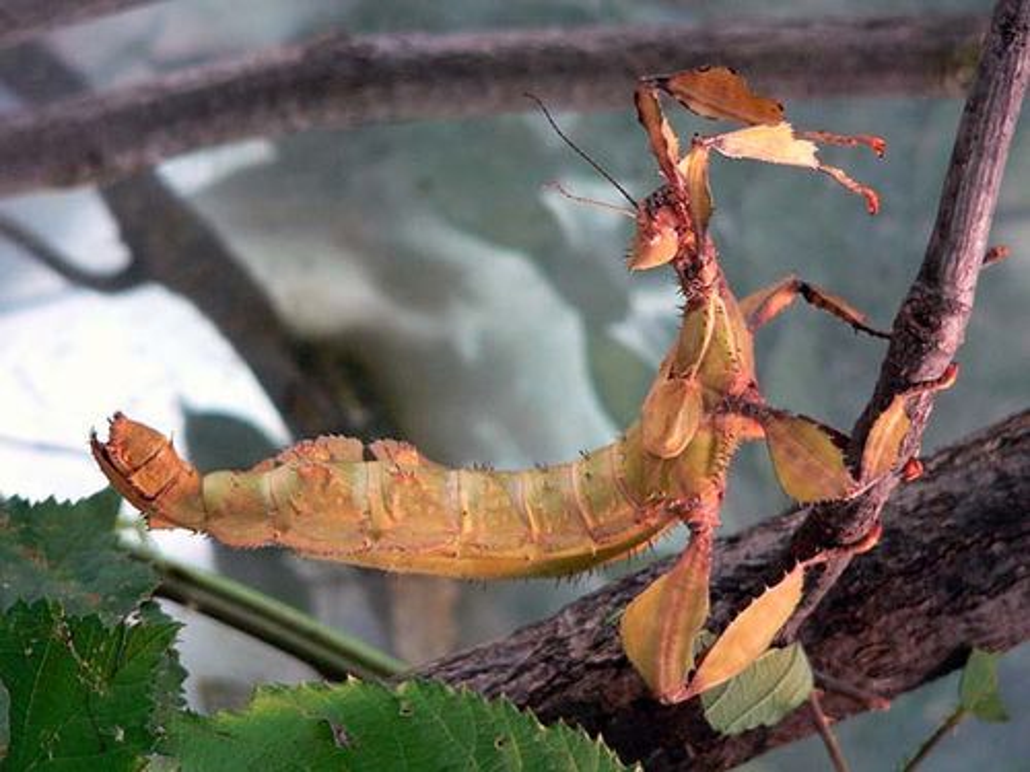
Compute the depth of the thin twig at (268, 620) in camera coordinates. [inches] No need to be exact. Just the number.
11
